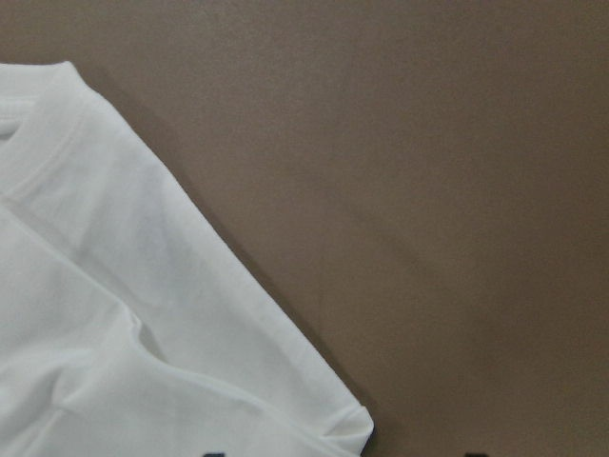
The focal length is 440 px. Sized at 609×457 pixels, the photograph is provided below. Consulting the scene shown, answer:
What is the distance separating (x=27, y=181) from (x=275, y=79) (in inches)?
4.75

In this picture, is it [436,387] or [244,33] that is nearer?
[436,387]

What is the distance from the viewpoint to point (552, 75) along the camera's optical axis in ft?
0.600

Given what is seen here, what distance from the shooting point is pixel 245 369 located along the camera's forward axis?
0.180 meters

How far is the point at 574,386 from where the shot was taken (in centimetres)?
16.6

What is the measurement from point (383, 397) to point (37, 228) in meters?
0.165

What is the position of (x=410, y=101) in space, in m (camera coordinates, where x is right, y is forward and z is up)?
(0.045, 0.188, 0.054)

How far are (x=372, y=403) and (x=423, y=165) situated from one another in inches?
3.88

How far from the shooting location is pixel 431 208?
18.1 cm

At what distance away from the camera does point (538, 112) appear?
0.596 ft

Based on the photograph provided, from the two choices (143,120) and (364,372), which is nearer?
(364,372)

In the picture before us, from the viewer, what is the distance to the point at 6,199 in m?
0.197

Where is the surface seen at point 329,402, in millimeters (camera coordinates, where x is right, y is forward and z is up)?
(10, 174, -69)

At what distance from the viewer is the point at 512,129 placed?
182mm

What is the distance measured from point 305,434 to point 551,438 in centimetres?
9.3

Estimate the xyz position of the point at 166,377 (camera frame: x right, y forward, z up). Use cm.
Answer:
(-5.7, 18.2, -6.2)

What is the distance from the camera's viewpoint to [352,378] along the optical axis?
0.176 meters

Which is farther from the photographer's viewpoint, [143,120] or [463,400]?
[143,120]

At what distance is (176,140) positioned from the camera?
0.198 metres

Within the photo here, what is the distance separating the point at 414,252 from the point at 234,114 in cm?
9.9

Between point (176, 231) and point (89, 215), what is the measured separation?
1.55 inches
